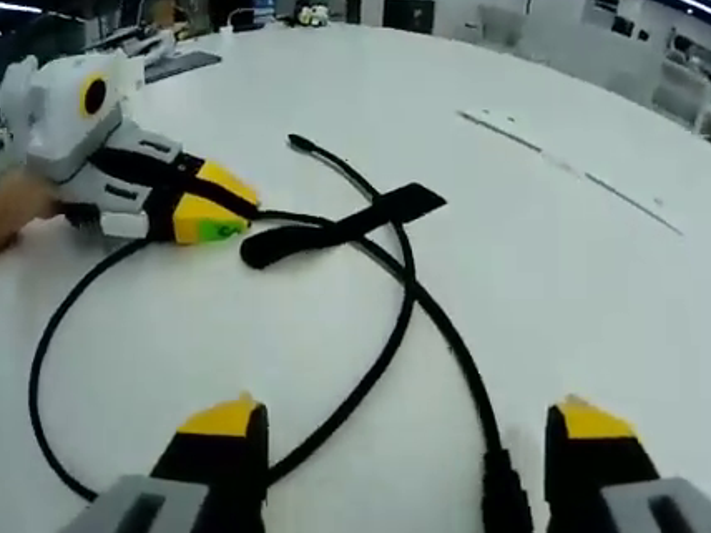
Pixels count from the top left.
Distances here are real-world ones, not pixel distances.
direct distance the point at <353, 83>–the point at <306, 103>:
117 millimeters.
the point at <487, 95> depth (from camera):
469 millimeters.
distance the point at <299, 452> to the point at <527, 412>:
99 millimeters.
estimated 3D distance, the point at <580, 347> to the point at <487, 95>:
452 millimeters.
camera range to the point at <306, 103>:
421 millimeters.
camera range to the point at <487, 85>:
516 millimeters.
